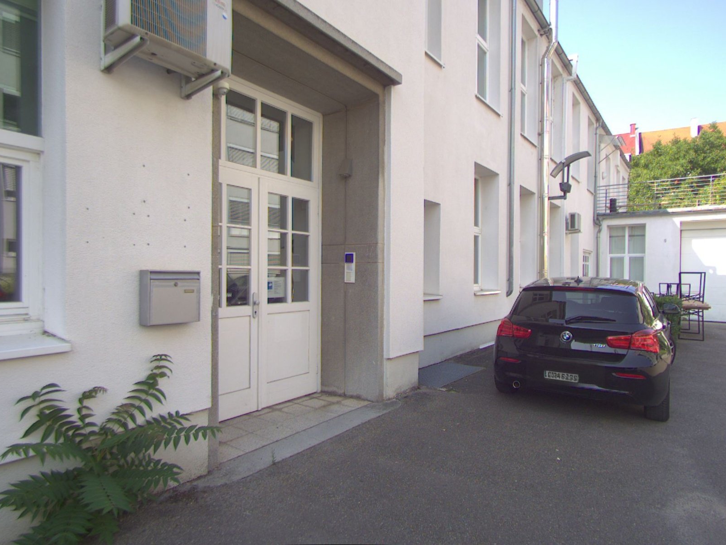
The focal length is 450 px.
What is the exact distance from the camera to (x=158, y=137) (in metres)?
2.78

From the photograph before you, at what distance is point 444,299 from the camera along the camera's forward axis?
7.61 meters

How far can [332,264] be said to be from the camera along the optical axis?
5282mm

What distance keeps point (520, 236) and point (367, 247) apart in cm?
817

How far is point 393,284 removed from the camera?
5168 mm

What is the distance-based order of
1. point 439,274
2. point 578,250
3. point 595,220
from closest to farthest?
1. point 439,274
2. point 578,250
3. point 595,220

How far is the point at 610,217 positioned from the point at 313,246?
1718cm

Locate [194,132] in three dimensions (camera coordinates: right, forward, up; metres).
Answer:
(-1.15, 3.00, 0.91)

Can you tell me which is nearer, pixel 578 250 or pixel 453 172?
pixel 453 172

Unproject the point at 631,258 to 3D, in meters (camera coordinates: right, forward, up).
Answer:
(10.97, 18.91, 0.54)

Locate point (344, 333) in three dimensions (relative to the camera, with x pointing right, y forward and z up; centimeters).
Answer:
(-22, 522, -68)

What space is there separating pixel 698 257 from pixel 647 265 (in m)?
1.75

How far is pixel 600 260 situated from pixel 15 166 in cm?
2023

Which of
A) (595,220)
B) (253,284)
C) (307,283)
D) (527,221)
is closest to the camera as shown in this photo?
(253,284)

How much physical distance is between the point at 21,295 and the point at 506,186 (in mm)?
9379

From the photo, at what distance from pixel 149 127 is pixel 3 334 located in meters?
1.43

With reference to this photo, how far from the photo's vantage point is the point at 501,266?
32.8 ft

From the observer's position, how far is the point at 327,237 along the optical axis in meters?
5.31

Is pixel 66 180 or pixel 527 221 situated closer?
pixel 66 180

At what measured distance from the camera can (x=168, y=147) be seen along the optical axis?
2.83 m

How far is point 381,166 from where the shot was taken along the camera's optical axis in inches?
199

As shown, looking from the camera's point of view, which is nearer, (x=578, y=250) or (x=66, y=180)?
(x=66, y=180)

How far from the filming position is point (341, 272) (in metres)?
5.17
